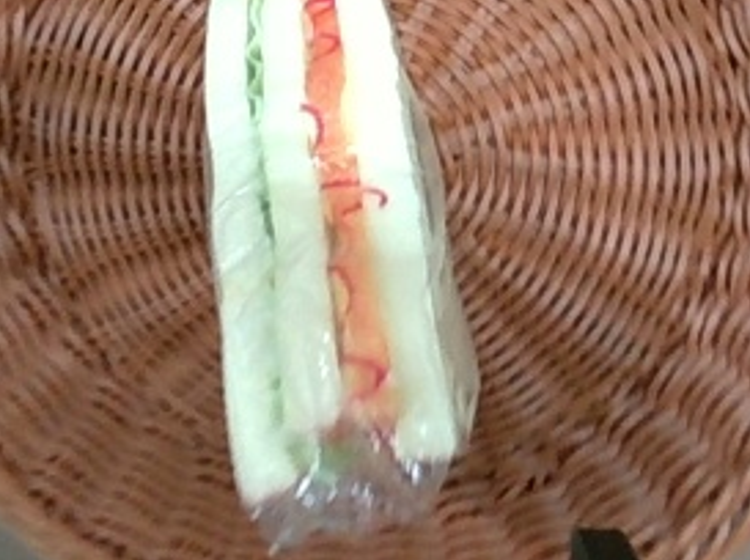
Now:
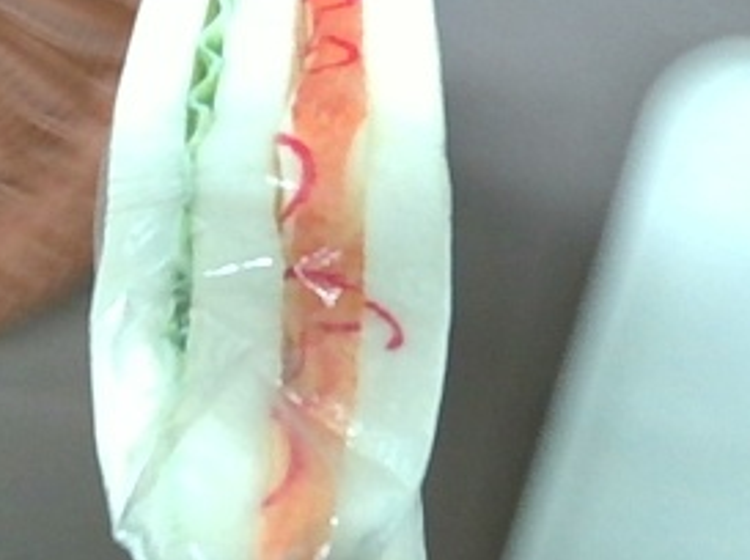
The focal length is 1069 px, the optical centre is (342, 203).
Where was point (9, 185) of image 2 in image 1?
[480, 479]
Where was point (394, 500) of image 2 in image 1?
moved
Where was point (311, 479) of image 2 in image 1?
moved
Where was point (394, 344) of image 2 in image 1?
moved
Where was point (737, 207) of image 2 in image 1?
out of view
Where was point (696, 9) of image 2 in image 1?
out of view
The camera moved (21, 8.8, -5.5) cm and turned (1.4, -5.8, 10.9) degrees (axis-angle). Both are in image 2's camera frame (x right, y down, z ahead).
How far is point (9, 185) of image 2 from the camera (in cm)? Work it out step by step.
In image 1: (480, 479)
Lens distortion: small
Corrected for the turn = (480, 479) rotated by (-1.4, 5.8, -10.9) degrees = (647, 471)
Parallax in x = 647 - 9 = 638 px
Pixels from centre = 647 - 342 = 305 px
Depth = (focal length * move right - pixels from centre * move ahead) / parallax = (1069 * 21 - 305 * (-5.5)) / 638 = (22449 - (-1677.5)) / 638 = 24126.5 / 638 = 37.8 cm
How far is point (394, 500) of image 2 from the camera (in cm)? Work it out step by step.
In image 1: it moved, so can't triangulate
Depth ≈ 12.8 cm
